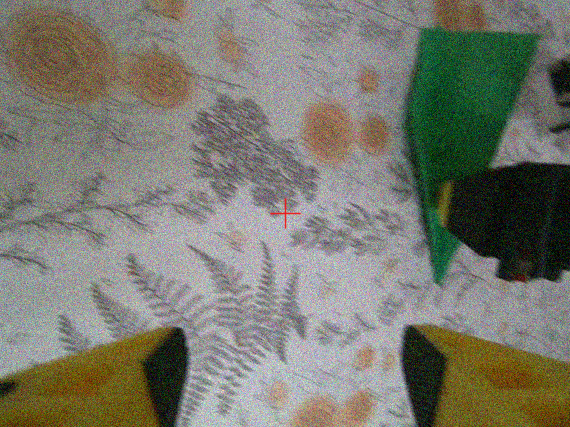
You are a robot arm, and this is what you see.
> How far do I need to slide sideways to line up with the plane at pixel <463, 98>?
5.2 in to the right
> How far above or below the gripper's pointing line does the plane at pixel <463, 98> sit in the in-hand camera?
1.4 in up
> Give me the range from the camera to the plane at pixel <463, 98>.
10.5 in
